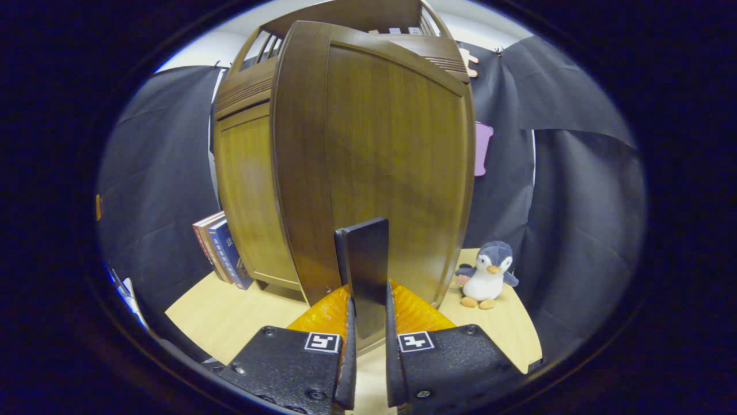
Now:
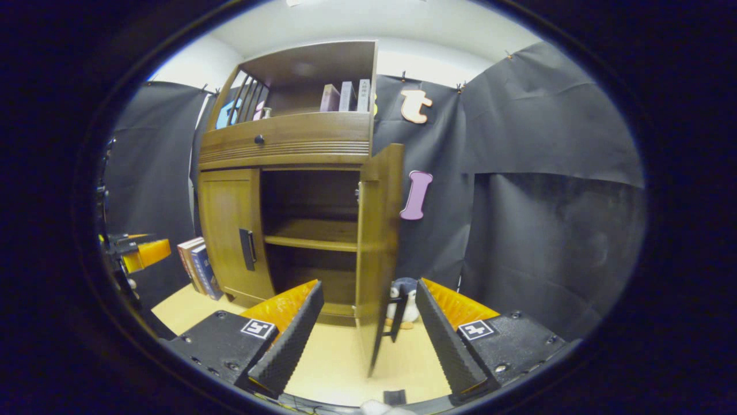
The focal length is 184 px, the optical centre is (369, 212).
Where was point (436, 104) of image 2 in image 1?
[482, 62]
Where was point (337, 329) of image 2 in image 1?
hidden
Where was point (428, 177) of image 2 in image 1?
[489, 130]
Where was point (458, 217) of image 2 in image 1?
[518, 176]
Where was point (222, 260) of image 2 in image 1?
[249, 237]
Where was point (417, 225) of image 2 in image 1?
[480, 183]
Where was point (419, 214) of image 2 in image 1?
[482, 170]
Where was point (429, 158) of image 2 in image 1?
[487, 112]
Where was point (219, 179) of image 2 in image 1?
[240, 122]
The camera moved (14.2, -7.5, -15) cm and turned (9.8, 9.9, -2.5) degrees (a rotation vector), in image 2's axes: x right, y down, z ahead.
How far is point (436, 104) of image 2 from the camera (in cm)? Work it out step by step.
In image 1: (482, 62)
Lens distortion: too large to triangulate
Depth: about 93.0 cm
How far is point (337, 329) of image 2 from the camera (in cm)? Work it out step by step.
In image 1: hidden, so can't triangulate
Depth: about 52.8 cm
